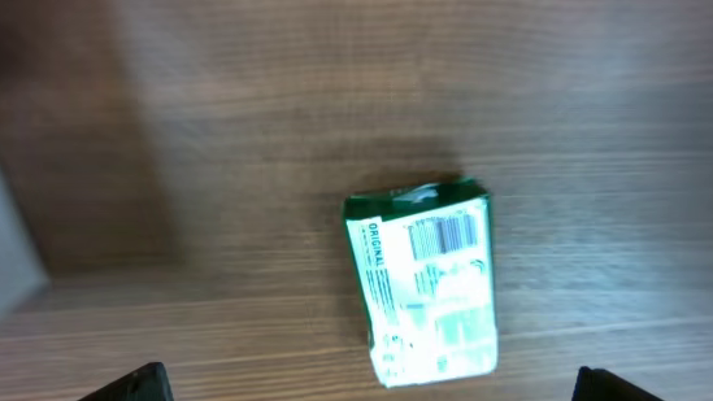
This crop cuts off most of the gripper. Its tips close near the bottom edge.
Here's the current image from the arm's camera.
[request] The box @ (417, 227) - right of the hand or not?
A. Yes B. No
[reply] A
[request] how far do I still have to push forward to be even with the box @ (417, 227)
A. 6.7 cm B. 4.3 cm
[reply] A
